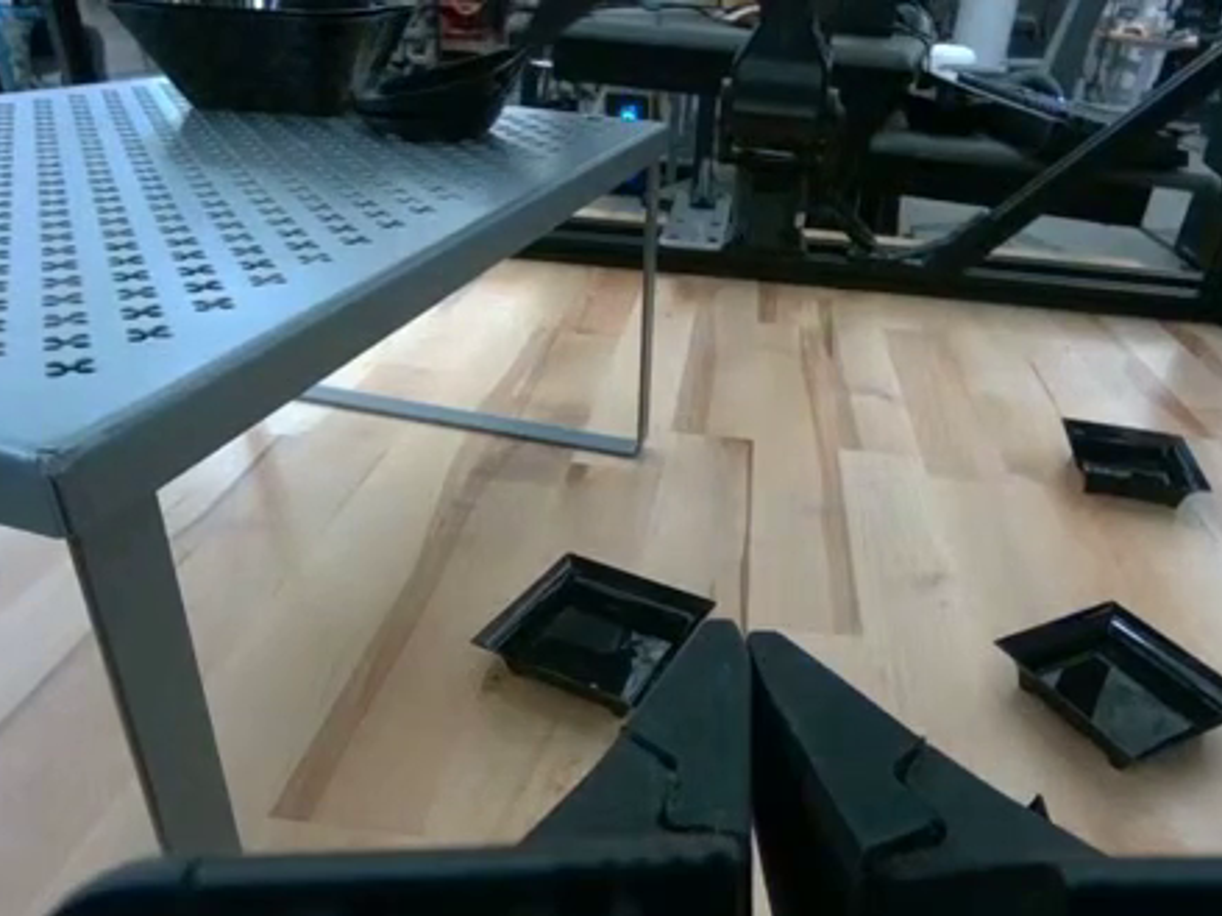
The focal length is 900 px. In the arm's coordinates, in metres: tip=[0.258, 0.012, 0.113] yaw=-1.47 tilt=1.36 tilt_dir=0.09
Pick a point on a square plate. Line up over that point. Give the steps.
Square plate: pixel (1120, 680)
Going straight down, the gripper lands: below the image
Error right in the image ~ 0.158 m
Error up in the image ~ 0.157 m
Image right, in the arm's axes = (cos(yaw), sin(yaw)) = (cos(-1.47), sin(-1.47)) = (0.101, -0.995)
Image up, in the arm's axes = (-sin(yaw), cos(yaw)) = (0.995, 0.101)
Move = error right * image right + error up * image up = 0.158 * (0.101, -0.995) + 0.157 * (0.995, 0.101) = (0.172, -0.141) m
Goal = tip + move = (0.258, 0.012) + (0.172, -0.141) = (0.430, -0.129) m
Length of the move = sqrt(0.172**2 + (-0.141)**2) = 0.222 m
Already lined up (within 0.02 m)? 0.222 >= 0.02, so no
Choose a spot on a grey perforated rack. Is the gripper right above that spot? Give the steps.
Grey perforated rack: pixel (87, 265)
Going straight down, the gripper lands: below the image
Error right in the image ~ -0.131 m
Error up in the image ~ 0.097 m
Image right, in the arm's axes = (cos(yaw), sin(yaw)) = (cos(-1.47), sin(-1.47)) = (0.101, -0.995)
Image up, in the arm's axes = (-sin(yaw), cos(yaw)) = (0.995, 0.101)
Move = error right * image right + error up * image up = -0.131 * (0.101, -0.995) + 0.097 * (0.995, 0.101) = (0.083, 0.140) m
Goal = tip + move = (0.258, 0.012) + (0.083, 0.140) = (0.341, 0.152) m
Length of the move = sqrt(0.083**2 + 0.140**2) = 0.163 m
Lined up (within 0.02 m)? 0.163 >= 0.02, so no
